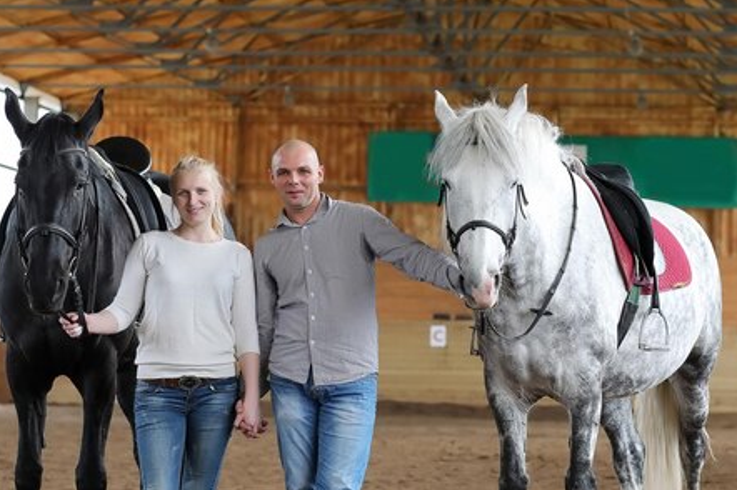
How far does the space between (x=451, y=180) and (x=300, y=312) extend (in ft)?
2.54

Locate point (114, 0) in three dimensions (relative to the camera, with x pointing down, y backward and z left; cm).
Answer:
(-475, -2814, 494)

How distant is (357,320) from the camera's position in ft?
18.3

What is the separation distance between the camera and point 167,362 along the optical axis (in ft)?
17.7

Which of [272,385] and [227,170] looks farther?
[227,170]

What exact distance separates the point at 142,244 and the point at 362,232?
0.86 meters

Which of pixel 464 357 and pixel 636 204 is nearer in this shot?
pixel 636 204

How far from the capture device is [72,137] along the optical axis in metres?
5.95

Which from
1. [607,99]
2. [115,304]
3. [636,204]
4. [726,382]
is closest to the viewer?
[115,304]

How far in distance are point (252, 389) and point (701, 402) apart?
3.23 m

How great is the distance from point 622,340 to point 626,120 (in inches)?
1067

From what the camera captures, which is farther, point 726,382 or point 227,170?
point 227,170

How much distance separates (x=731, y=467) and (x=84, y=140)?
10.1 metres

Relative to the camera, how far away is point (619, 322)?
20.7ft

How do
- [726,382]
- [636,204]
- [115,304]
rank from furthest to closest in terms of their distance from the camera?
[726,382]
[636,204]
[115,304]

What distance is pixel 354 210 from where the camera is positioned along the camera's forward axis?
5669mm

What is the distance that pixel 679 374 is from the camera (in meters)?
7.74

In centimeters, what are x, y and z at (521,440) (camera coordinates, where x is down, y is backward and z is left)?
(84, -609, -65)

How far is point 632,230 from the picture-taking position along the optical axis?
6.45 meters

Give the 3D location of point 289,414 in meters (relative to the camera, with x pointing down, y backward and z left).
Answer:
(0.65, -5.49, 0.30)

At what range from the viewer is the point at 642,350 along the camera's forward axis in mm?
6688

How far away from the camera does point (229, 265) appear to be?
548 cm

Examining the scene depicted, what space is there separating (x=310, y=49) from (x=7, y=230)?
28.3 meters
